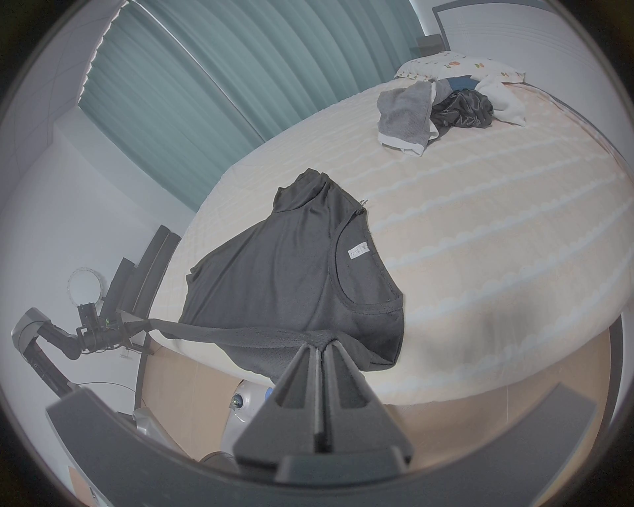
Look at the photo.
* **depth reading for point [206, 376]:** 0.820m
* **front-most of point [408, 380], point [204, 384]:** point [408, 380]
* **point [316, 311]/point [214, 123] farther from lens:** point [214, 123]
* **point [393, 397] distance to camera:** 0.146m
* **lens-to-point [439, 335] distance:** 0.151m
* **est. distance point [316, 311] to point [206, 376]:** 1.143m
